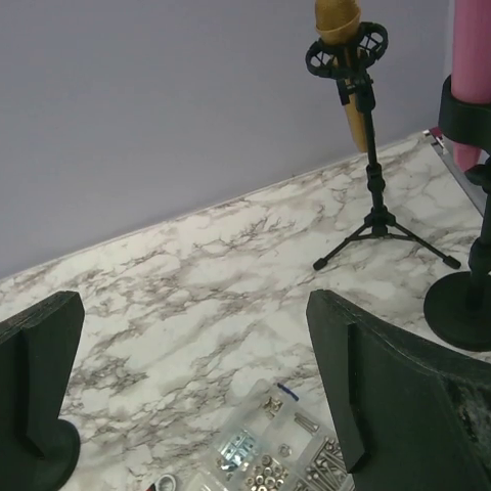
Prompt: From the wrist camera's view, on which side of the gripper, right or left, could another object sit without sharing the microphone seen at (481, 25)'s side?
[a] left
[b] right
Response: [a]

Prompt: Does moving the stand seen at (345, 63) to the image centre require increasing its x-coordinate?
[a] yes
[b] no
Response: [b]

